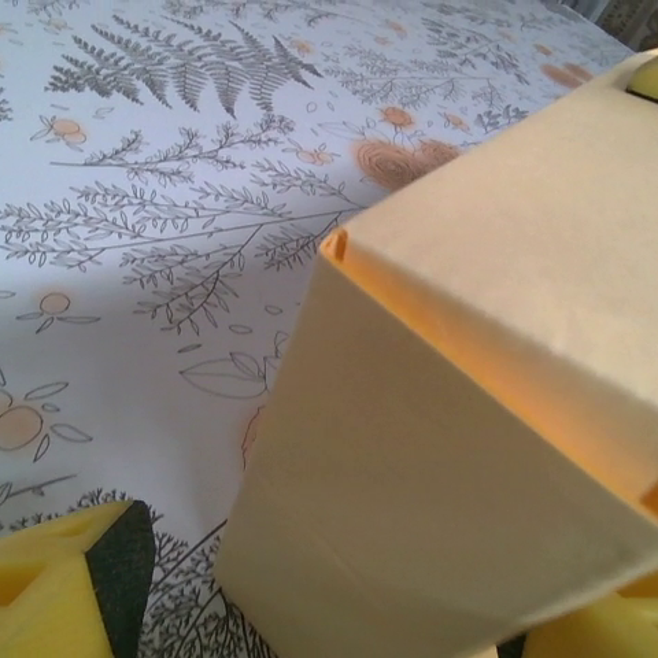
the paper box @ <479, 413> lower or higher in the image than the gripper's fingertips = Higher.
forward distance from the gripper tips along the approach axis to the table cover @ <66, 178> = 0.13 m.
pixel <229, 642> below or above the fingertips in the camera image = Below.
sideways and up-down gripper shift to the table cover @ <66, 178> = 0.09 m to the left / 0.04 m up.
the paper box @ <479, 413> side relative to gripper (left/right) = Right.
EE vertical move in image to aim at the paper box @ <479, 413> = Up.
